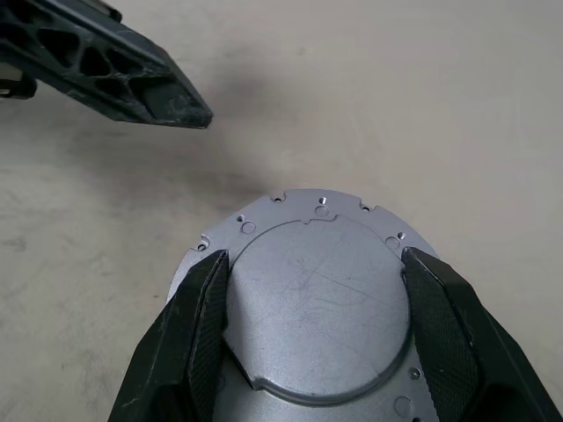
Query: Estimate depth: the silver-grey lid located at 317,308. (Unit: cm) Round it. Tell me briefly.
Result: The camera is 9 centimeters from the silver-grey lid located at 317,308.
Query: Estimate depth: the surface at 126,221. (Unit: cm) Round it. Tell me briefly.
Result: The camera is 14 centimeters from the surface at 126,221.
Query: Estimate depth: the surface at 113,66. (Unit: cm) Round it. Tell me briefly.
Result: The camera is 9 centimeters from the surface at 113,66.
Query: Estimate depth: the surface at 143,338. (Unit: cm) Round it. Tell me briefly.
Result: The camera is 7 centimeters from the surface at 143,338.
